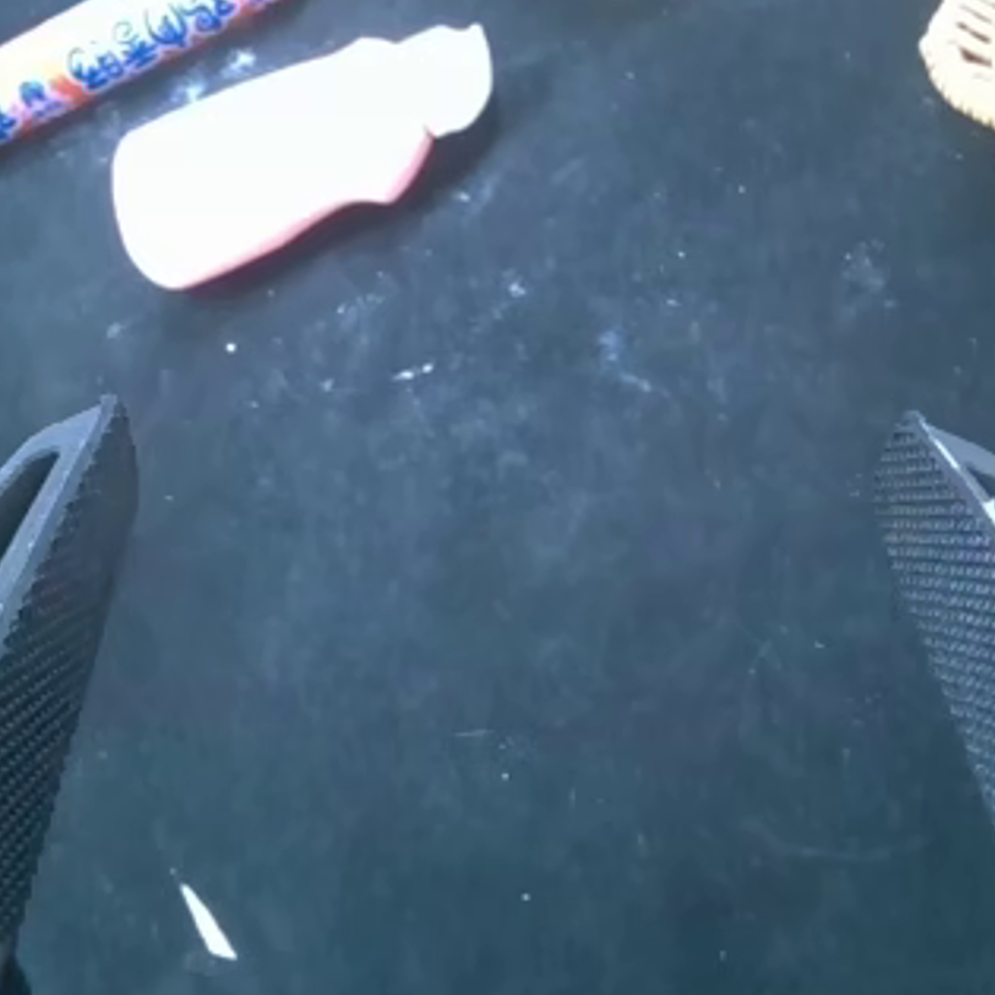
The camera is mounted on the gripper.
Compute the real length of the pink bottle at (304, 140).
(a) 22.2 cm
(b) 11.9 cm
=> (b)
